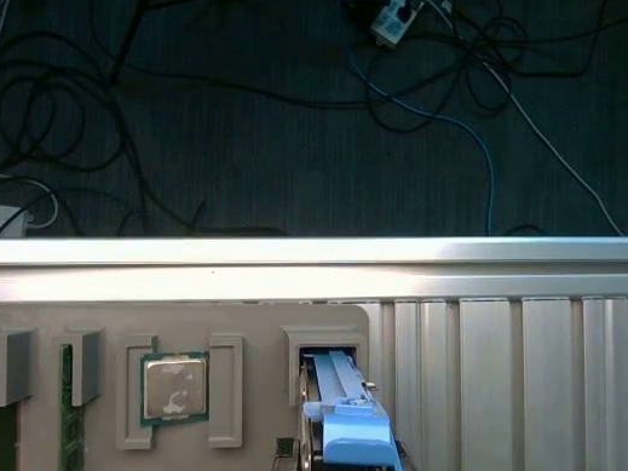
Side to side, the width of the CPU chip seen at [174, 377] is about 0.033 metres.
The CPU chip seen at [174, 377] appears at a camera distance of 0.247 metres.
